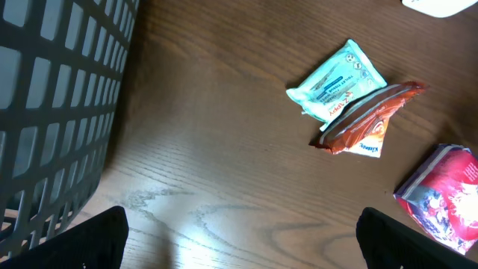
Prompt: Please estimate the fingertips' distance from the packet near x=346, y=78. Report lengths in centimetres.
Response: 30.6 centimetres

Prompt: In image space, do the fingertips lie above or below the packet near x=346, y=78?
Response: below

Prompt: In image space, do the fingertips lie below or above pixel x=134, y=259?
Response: above

